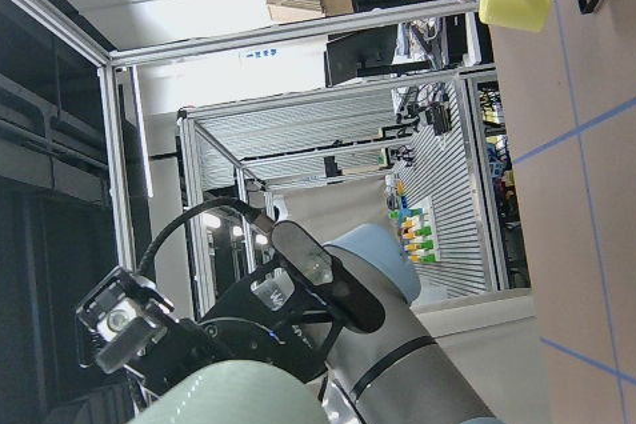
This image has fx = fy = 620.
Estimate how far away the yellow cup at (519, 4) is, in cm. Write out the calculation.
Actual span ≈ 9.3 cm
Opposite edges: (480, 4), (550, 4)
Span in pixels = 550 − 480 = 70 px
Depth = focal length × actual span ÷ span in pixels = 620 × 9.3 ÷ 70 = 82.4 cm
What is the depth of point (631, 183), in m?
0.86
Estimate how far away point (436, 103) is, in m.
2.28
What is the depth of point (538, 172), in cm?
124.9
